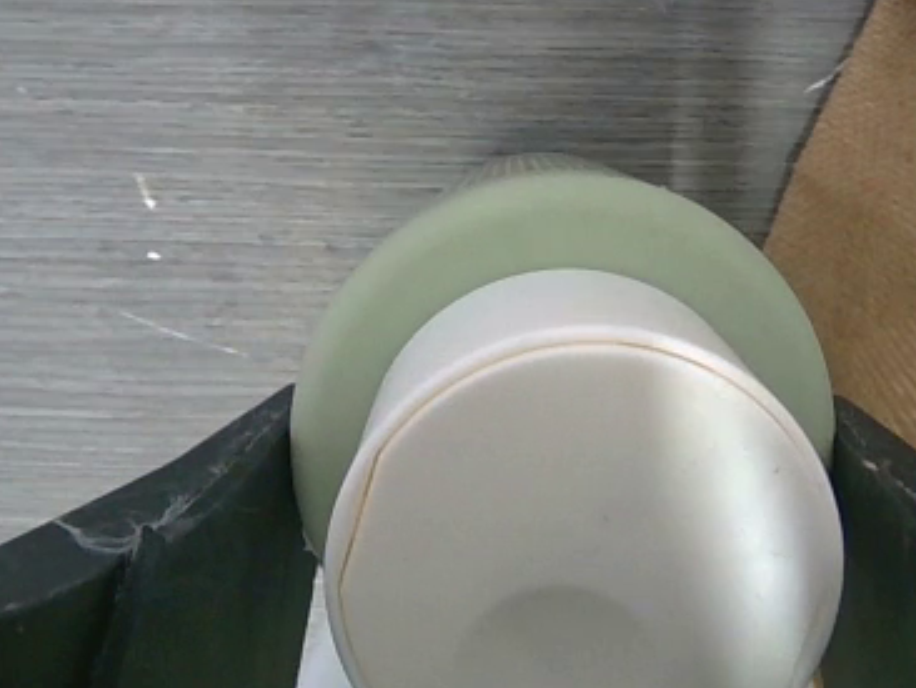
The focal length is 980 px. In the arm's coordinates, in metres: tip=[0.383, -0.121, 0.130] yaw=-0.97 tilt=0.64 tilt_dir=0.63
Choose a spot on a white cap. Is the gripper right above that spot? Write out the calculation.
White cap: at (569, 536)
Spot straight below the gripper: (558, 413)
Error right in the picture ≈ 0.003 m
Error up in the picture ≈ 0.006 m, ignoring height (the point only appears below the landing spot because of the viewpoint)
Picture right, in the arm's axes = (cos(yaw), sin(yaw)) = (cos(-0.97), sin(-0.97)) = (0.565, -0.825)
Picture up, in the arm's axes = (-sin(yaw), cos(yaw)) = (0.825, 0.565)
Move = error right × picture right + error up × picture up = 0.003 × (0.565, -0.825) + 0.006 × (0.825, 0.565) = (0.007, 0.001) m
Goal = tip + move = (0.383, -0.121) + (0.007, 0.001) = (0.390, -0.120) m
Length of the move = √(0.007² + 0.001²) = 0.007 m
Lined up (within 0.02 m)? 0.007 < 0.02, so yes
